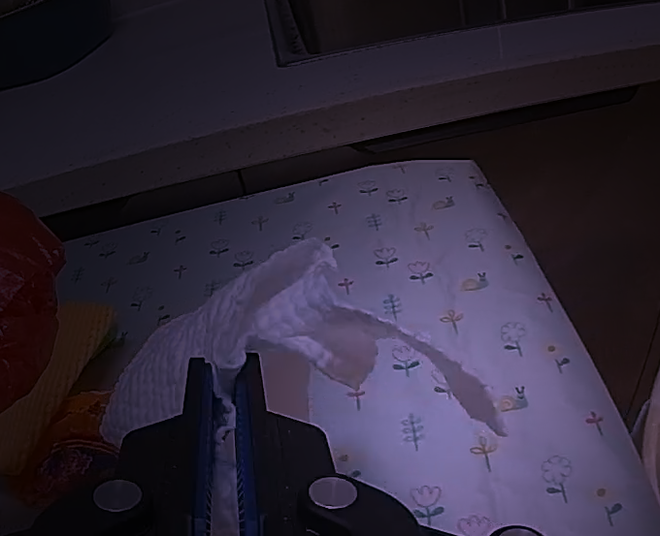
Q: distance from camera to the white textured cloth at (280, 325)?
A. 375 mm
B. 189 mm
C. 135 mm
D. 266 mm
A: C. 135 mm
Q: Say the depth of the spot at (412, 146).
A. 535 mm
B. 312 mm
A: A. 535 mm
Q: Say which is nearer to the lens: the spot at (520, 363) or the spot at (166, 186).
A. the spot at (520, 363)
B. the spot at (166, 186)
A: A. the spot at (520, 363)
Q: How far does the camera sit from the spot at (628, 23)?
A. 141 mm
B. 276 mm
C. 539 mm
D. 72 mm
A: C. 539 mm
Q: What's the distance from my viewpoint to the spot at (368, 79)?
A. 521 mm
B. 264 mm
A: A. 521 mm
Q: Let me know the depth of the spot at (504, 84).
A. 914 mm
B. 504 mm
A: B. 504 mm
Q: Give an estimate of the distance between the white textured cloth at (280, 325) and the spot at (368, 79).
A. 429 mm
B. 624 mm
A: A. 429 mm
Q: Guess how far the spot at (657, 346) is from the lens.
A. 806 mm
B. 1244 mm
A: A. 806 mm
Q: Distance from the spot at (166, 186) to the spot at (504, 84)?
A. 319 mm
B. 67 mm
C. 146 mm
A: A. 319 mm
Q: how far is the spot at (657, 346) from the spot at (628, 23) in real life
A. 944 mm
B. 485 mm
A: B. 485 mm
